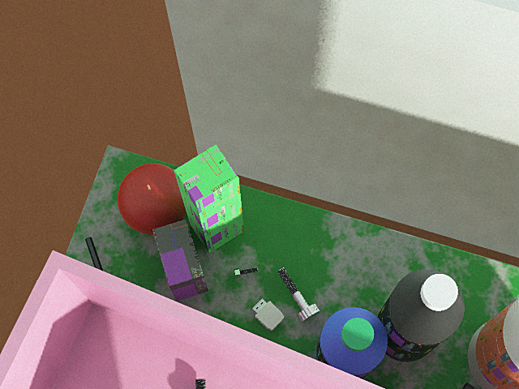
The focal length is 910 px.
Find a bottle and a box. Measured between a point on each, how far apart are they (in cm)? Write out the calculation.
Bottle: at (421, 314), depth ~ 81.1 cm
Box: at (180, 260), depth ~ 93.0 cm
Gap in the image plane ~ 22.8 cm
Depth gap = 93.0 - 81.1 = 11.9 cm
Total distance = sqrt(gap in the image plane**2 + depth gap**2) = sqrt(22.8**2 + 11.9**2) = 25.7 cm
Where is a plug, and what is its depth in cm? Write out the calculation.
Pixel: (268, 314)
Edges: (257, 303), (278, 324)
Size in pixels = sqrt((278 - 257)**2 + (324 - 303)**2) = 30 px
Actual size ~ 3.3 cm
Distance = focal length * actual size / size in pixels = 910 * 3.3 / 30 = 100.1 cm
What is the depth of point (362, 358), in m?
0.87
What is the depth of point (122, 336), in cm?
98.3
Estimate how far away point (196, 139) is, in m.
1.62
